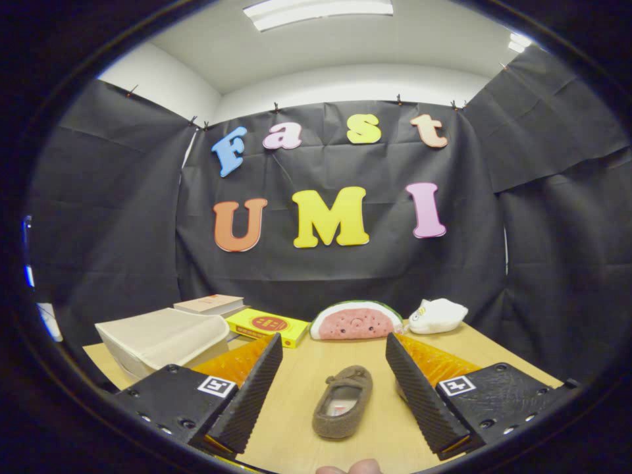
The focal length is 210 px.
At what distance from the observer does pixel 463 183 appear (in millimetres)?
850

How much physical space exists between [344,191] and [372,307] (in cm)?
63.3

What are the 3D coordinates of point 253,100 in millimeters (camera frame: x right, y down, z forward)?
(-593, -1347, 1398)

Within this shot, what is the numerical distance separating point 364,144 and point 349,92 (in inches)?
24.38

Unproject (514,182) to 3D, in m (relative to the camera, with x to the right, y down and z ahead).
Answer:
(0.892, -0.300, 0.609)

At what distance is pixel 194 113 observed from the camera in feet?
4.247

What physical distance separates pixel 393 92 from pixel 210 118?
5.210 feet

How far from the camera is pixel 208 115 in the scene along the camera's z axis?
1.462m

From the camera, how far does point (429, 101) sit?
3.160 ft

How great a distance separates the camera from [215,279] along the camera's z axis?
1059 mm

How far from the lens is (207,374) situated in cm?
7.3

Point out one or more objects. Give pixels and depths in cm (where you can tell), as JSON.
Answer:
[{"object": "watermelon-slice plush toy", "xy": [355, 320], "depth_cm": 60.3}, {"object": "red emblem", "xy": [268, 326], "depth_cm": 63.1}, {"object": "beige fabric storage box", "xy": [161, 339]}, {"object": "tan book", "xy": [209, 303], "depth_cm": 72.7}, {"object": "small brown fuzzy slipper-style shoe", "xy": [343, 401]}, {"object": "light wooden desk", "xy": [309, 368], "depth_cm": 44.4}]

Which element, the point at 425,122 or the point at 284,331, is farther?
the point at 425,122

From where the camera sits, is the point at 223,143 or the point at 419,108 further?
the point at 223,143

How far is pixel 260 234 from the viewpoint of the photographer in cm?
105.1

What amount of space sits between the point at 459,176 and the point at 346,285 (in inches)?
33.39

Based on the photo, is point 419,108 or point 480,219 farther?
point 419,108

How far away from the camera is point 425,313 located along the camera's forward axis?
571 mm
